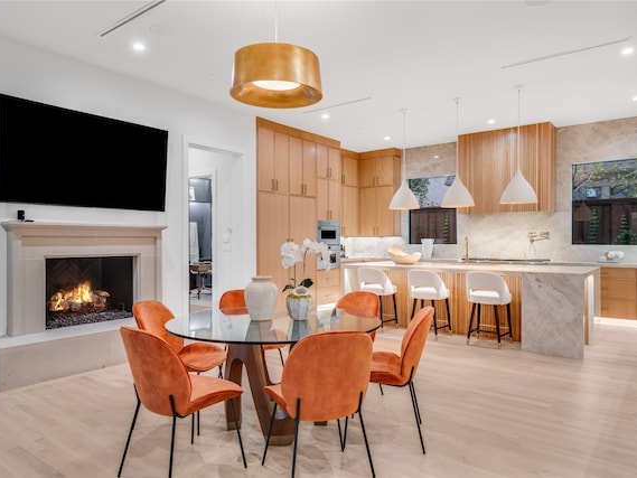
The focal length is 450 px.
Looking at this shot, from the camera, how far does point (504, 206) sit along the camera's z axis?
23.6ft

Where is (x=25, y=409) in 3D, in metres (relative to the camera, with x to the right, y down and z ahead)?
(-2.12, 1.23, 3.23)

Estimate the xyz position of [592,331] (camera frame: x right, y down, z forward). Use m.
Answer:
(3.17, 1.07, 5.25)

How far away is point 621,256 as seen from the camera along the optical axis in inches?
262

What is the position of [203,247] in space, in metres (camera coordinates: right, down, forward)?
(-2.27, 0.18, 8.81)

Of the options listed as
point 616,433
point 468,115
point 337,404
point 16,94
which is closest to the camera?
point 337,404

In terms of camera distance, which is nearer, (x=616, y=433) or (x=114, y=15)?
(x=616, y=433)

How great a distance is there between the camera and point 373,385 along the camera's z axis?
3798 mm

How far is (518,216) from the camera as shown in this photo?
24.8 feet

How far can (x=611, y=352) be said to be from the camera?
4817 mm

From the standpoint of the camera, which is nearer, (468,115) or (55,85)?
(55,85)

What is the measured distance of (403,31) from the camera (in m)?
3.86

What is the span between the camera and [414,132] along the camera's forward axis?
7554mm

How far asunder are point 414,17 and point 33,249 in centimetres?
384

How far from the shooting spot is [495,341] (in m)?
5.32

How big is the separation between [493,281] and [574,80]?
2.44 m

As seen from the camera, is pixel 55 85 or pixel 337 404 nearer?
pixel 337 404

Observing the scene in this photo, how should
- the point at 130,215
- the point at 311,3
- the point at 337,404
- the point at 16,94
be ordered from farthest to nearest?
1. the point at 130,215
2. the point at 16,94
3. the point at 311,3
4. the point at 337,404

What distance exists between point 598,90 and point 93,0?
213 inches

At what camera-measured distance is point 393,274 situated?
6206 millimetres

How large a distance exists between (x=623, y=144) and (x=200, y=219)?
7.17m

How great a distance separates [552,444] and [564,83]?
13.6 ft

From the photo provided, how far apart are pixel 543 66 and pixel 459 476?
4092 millimetres
